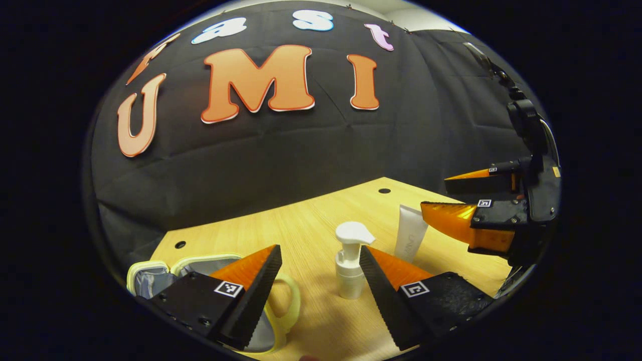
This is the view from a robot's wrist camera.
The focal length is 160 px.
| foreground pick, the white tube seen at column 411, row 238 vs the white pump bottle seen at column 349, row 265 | The white pump bottle |
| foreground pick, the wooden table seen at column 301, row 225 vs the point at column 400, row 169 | The wooden table seen at column 301, row 225 |
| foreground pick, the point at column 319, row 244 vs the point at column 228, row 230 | The point at column 319, row 244 |
